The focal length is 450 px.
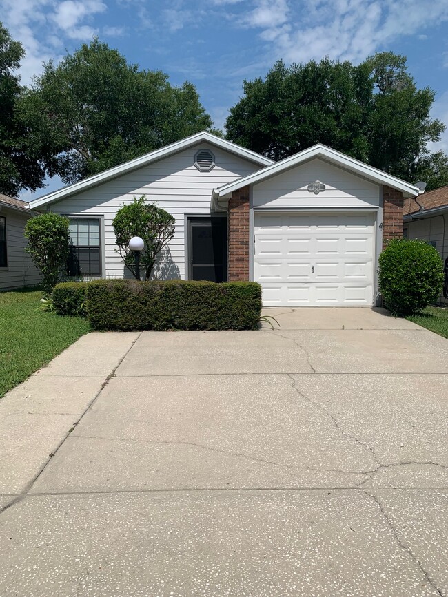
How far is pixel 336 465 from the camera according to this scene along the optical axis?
11.6 ft

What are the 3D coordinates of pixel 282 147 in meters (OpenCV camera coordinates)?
(3.57, -9.19, 27.45)

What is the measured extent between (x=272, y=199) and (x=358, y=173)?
6.94ft

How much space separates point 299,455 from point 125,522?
155 cm

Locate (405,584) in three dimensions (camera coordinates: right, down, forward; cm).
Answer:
(91, 144, 228)

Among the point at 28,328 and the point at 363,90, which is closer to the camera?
the point at 28,328

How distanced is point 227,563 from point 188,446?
1509mm

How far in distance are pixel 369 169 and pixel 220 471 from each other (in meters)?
8.96

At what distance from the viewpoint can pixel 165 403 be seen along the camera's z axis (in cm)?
493

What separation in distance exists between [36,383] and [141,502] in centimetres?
312

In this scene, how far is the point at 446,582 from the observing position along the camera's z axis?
2.29m

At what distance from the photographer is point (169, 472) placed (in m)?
3.45

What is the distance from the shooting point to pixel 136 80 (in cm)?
2591

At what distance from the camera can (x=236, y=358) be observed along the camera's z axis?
22.4 feet

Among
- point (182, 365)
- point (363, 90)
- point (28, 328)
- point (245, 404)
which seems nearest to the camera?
point (245, 404)

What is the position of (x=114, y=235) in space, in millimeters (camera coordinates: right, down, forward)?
(-3000, -1723, 12438)

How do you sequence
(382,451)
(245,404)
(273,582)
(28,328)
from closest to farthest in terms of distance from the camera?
(273,582), (382,451), (245,404), (28,328)

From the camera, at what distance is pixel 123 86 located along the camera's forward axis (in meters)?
25.8

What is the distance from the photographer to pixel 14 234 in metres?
17.0

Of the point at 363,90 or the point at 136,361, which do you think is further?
the point at 363,90

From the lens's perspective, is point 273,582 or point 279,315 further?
point 279,315

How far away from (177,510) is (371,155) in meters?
31.3

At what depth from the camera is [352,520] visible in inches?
111
